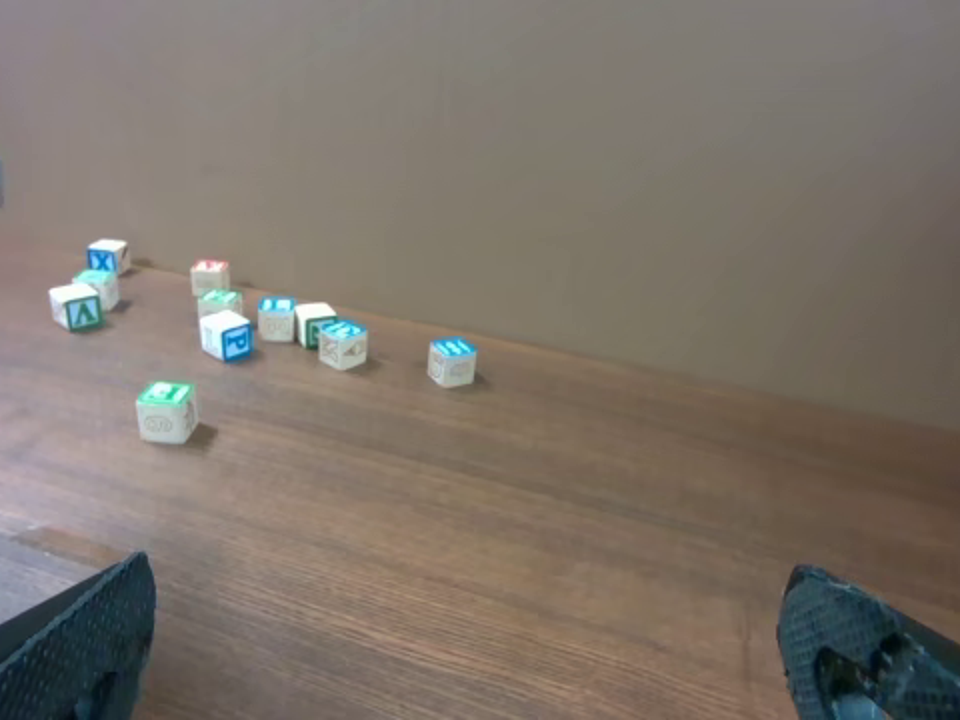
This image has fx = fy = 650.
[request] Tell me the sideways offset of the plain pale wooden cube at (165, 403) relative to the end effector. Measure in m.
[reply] 0.201 m to the left.
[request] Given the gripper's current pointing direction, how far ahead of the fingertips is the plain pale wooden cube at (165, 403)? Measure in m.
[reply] About 0.300 m.
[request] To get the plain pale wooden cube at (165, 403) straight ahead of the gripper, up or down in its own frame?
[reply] Down.
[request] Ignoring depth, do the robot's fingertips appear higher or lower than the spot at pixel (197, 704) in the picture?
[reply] Higher.
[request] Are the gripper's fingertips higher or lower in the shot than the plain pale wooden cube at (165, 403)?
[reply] Lower.
